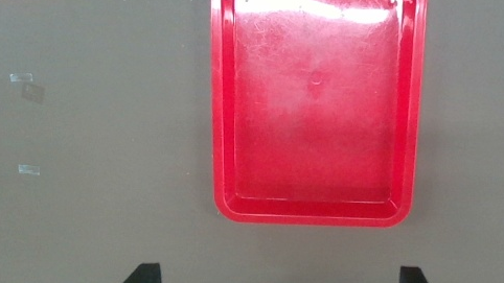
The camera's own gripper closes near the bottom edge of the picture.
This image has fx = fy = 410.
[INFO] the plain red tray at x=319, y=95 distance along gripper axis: 38.5 cm.
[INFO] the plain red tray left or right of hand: Right.
